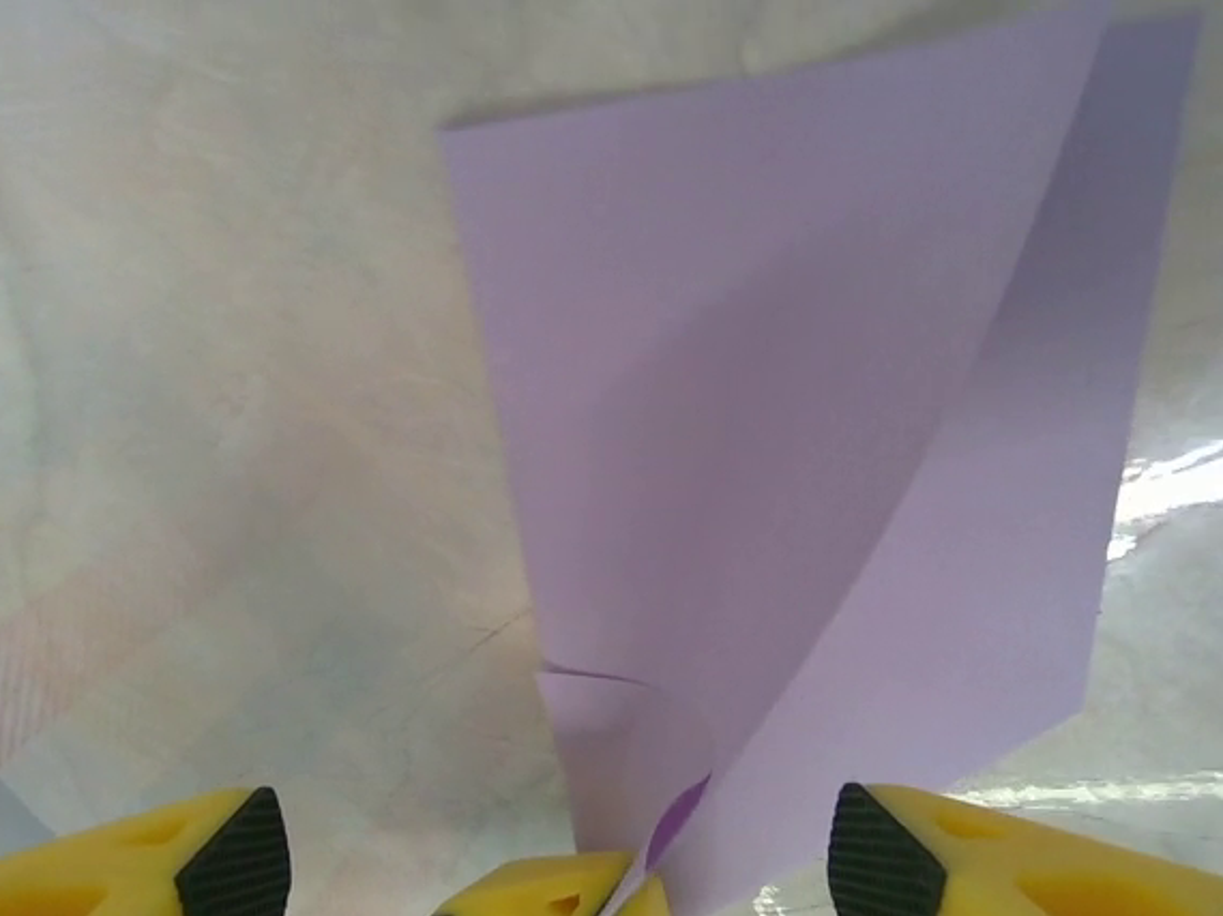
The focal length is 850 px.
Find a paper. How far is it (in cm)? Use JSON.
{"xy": [818, 316], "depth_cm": 12.0}
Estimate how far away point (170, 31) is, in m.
0.147
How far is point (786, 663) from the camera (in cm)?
16.0
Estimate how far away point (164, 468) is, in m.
0.231
